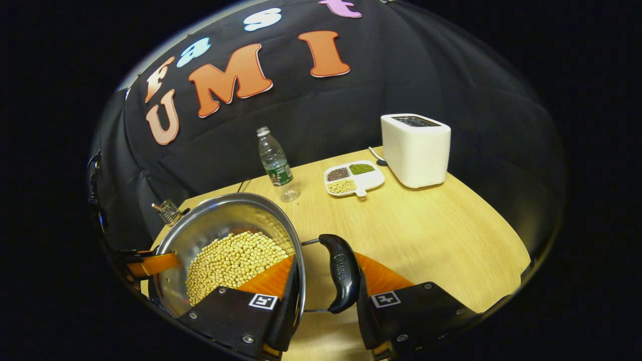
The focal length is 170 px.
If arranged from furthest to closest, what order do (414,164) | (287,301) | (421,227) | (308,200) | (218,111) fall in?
(218,111), (308,200), (414,164), (421,227), (287,301)

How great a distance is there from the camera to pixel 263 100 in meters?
0.512

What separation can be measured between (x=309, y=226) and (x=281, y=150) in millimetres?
211

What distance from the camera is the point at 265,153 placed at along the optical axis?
358 mm

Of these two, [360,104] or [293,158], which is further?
[293,158]

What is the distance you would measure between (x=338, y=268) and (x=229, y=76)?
2.472 ft

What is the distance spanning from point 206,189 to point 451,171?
1.331m

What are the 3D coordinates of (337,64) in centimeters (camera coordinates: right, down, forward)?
(6.0, -53.0, 45.3)

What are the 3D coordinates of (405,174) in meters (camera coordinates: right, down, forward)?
(0.186, -0.026, 0.327)

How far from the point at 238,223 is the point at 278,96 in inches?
21.27

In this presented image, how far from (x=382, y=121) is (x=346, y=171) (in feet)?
0.637

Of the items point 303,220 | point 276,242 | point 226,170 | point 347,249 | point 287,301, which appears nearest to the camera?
point 287,301

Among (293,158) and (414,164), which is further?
(293,158)

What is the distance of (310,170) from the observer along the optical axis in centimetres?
55.9

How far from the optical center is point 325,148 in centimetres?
65.2

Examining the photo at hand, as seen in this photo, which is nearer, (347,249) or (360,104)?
(347,249)

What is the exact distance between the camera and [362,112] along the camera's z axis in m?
0.572

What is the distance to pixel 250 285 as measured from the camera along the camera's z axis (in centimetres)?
7.4

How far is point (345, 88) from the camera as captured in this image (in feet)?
1.686

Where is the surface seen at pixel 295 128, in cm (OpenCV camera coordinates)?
(-10.5, -25.0, 59.3)

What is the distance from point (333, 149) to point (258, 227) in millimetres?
523

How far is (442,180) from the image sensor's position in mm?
307

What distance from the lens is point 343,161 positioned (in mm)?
556
